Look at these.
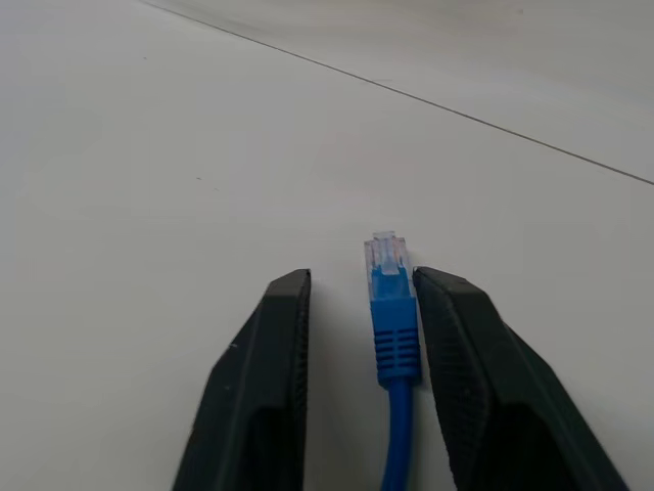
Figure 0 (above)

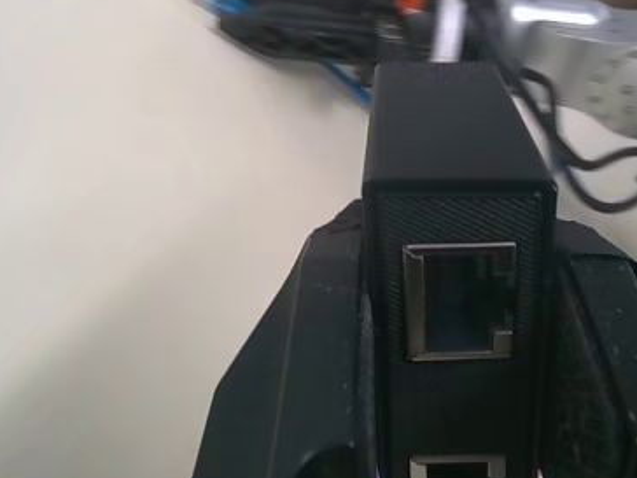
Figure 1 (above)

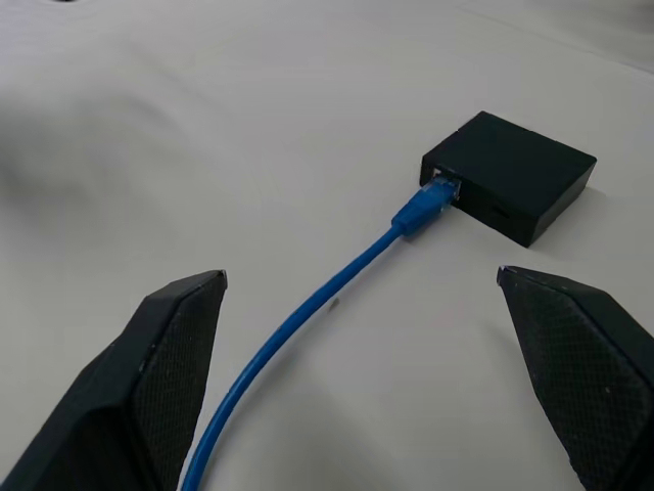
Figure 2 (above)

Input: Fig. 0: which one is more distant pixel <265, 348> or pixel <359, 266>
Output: pixel <359, 266>
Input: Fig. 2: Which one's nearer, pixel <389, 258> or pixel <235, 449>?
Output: pixel <235, 449>
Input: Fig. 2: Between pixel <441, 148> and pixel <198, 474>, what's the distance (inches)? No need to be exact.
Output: 6
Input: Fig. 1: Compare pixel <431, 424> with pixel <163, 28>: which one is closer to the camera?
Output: pixel <431, 424>
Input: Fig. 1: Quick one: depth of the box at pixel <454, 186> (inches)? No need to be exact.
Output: 3
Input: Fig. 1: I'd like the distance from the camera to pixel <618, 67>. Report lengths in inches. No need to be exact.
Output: 13
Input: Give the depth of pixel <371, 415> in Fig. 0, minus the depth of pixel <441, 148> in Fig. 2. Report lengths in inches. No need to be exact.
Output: -3
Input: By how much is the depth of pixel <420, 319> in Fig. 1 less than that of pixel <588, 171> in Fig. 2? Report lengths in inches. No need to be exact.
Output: 3
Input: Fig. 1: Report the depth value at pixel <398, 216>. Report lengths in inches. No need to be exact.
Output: 3
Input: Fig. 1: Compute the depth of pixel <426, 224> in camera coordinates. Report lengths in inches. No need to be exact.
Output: 3
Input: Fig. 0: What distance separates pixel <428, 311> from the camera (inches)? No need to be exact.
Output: 3
